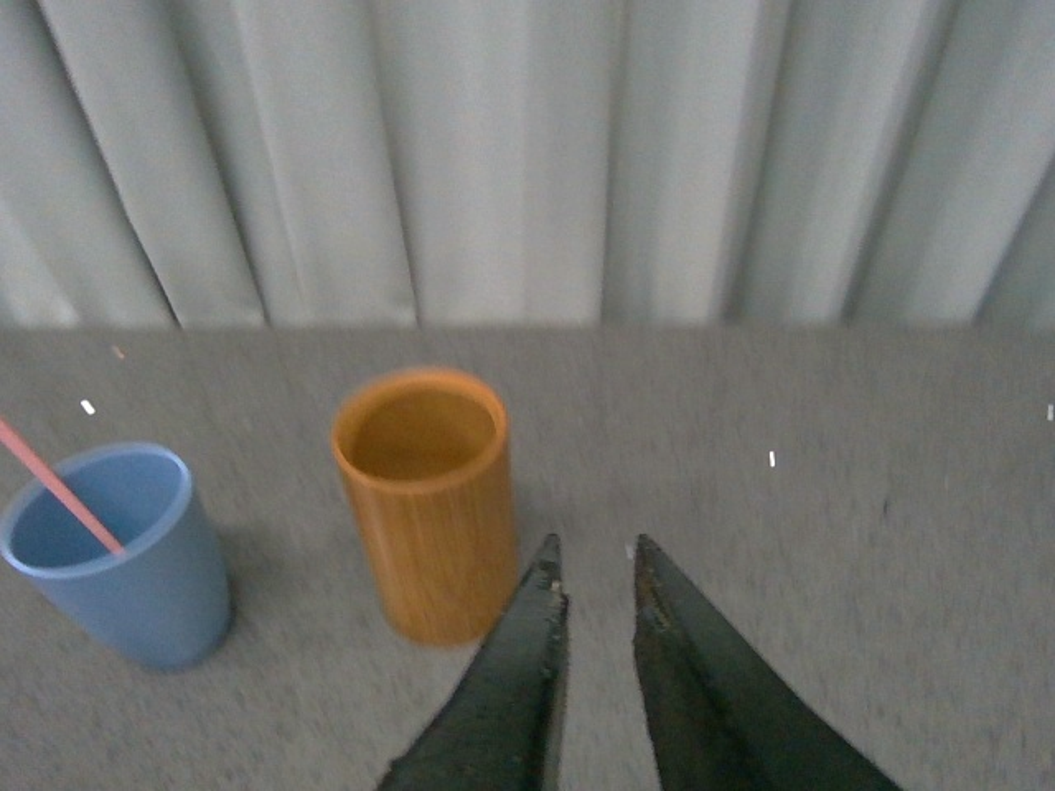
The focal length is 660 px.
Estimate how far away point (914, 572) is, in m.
0.40
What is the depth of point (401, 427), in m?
0.33
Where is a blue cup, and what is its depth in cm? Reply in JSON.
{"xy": [155, 600], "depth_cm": 30.3}
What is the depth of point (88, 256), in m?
0.57
